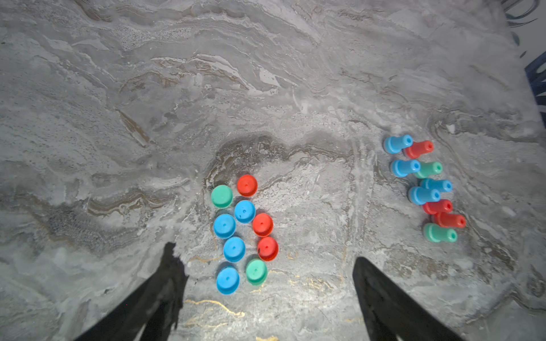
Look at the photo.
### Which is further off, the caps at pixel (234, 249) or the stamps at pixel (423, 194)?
stamps

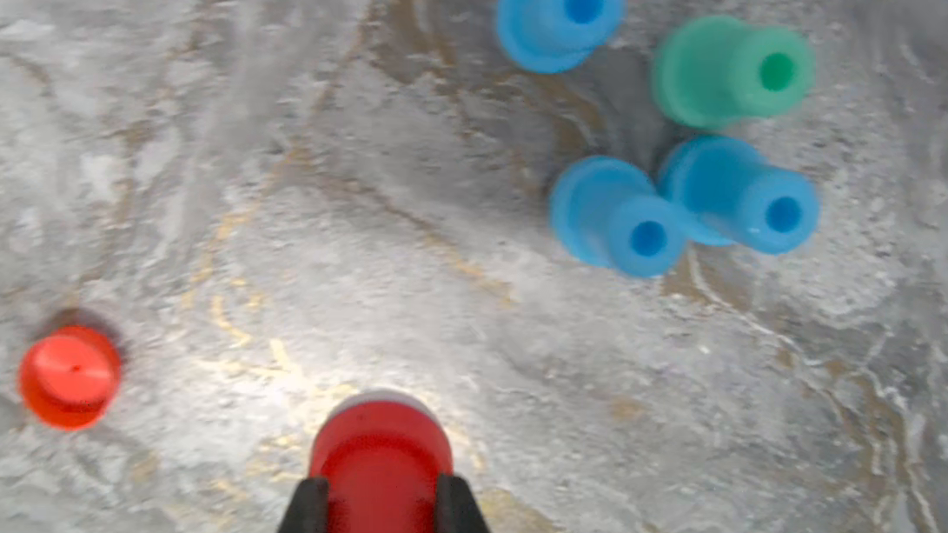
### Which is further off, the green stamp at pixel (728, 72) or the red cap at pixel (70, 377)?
red cap

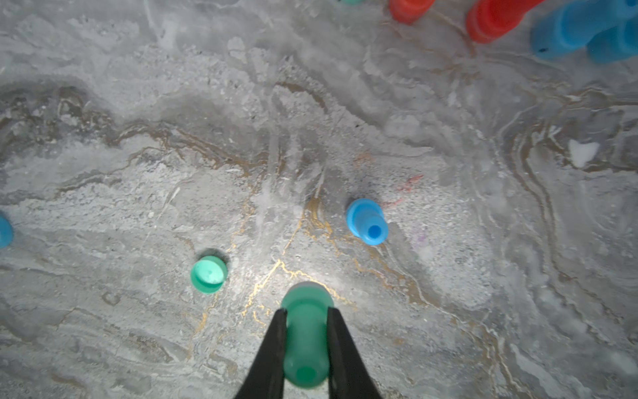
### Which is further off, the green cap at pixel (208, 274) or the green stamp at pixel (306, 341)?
green cap

